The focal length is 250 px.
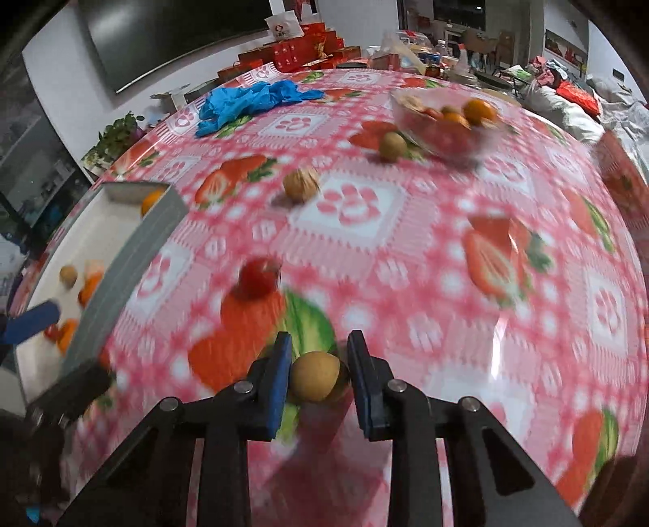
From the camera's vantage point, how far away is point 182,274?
0.569 ft

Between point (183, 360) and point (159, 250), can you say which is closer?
point (183, 360)

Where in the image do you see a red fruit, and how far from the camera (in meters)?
(259, 278), 0.142 meters

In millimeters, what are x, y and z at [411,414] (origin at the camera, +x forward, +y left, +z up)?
(61, -27, -40)

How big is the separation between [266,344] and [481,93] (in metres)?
0.558

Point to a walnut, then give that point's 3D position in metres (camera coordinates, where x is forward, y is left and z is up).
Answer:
(302, 185), at (0.174, 0.011, 0.067)

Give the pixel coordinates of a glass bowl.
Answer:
(441,149)

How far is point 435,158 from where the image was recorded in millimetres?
205

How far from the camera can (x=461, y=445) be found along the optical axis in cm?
5.2

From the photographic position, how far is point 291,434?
10.8 cm

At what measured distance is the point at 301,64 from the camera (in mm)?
1601

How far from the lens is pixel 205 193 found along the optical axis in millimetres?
224

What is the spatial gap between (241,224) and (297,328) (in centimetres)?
10.0

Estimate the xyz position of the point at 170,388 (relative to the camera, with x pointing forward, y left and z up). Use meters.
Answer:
(0.127, 0.095, -0.071)

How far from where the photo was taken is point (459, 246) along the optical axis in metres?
0.150

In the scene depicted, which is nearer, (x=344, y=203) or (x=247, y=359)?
(x=247, y=359)

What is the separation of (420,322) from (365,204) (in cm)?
9.8

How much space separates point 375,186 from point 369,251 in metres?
0.067

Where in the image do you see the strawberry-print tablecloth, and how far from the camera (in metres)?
(405, 259), 0.152 metres

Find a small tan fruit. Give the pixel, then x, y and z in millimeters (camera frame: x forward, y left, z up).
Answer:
(314, 375), at (101, 1, -42)

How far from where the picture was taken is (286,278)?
6.18 inches

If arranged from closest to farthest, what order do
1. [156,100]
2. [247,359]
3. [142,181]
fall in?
[247,359] → [142,181] → [156,100]
